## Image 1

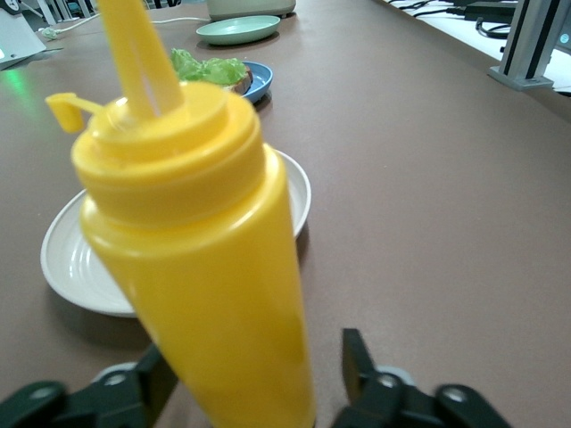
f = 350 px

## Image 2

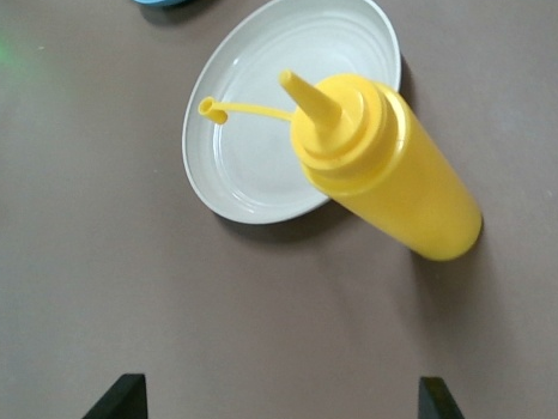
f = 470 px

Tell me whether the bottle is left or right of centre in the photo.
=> right
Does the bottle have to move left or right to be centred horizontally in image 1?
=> right
